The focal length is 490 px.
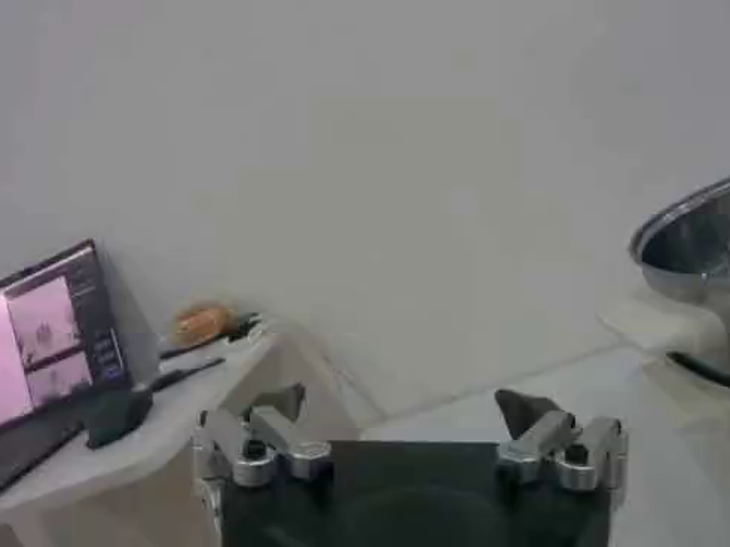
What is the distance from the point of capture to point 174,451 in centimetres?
48.4

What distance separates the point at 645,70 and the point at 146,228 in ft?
2.49

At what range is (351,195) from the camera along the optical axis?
2.368ft

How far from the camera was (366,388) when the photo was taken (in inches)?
31.16

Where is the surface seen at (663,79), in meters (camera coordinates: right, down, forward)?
(0.369, -0.239, 0.591)

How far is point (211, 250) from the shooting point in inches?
31.23

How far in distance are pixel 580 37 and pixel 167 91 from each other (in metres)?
0.59

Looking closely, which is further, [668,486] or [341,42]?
[341,42]

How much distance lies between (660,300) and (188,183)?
2.213 ft

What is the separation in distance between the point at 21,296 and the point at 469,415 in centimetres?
79.0

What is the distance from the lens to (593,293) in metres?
0.68

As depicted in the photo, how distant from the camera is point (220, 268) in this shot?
79.7 centimetres

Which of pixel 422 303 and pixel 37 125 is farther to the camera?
pixel 37 125

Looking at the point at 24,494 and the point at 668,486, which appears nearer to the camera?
the point at 668,486

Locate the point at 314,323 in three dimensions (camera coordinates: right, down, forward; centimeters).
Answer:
(-8.0, 7.9, 78.3)

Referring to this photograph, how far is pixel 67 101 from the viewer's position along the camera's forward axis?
789 mm

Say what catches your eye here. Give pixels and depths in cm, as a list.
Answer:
- laptop (33, 350): 85.8 cm

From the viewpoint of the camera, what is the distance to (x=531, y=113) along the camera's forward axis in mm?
638
